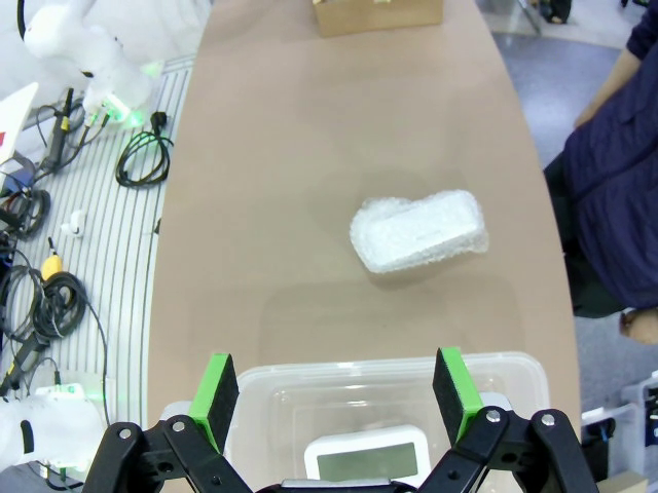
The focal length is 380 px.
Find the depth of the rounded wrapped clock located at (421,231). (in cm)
Maybe 40.9 centimetres.

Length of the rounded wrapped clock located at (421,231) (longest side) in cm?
Roughly 15.7 centimetres at its longest.

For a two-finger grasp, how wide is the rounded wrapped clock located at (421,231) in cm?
The rounded wrapped clock located at (421,231): about 7.4 centimetres.

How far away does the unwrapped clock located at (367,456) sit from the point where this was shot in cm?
Close to 36.9 centimetres.

